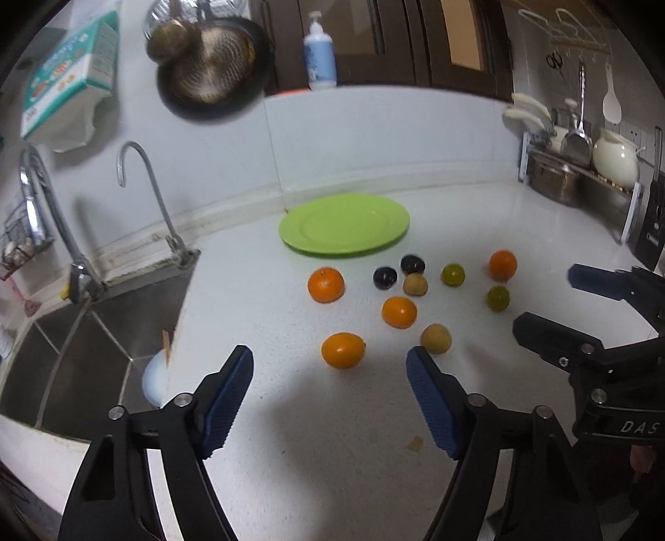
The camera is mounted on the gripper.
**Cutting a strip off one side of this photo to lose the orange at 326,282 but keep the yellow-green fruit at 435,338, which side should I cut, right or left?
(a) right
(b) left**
(b)

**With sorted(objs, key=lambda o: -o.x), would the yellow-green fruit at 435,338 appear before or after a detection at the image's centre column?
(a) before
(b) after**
(a)

